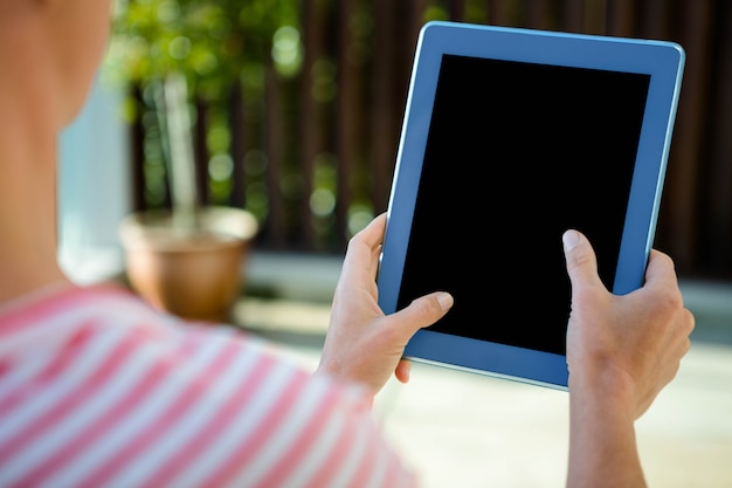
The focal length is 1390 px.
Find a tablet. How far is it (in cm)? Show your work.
Location: (522, 186)
Edge pixels: (448, 365), (585, 35)
Span in pixels = sqrt((585 - 448)^2 + (365 - 35)^2) = 357 px
Real span ≈ 24.8 cm
Distance from the camera = focal length * real span / span in pixels = 1390 * 24.8 / 357 = 96.6 cm
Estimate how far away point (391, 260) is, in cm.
97.7
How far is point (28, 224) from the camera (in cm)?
69.8
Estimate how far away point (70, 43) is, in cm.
69.5
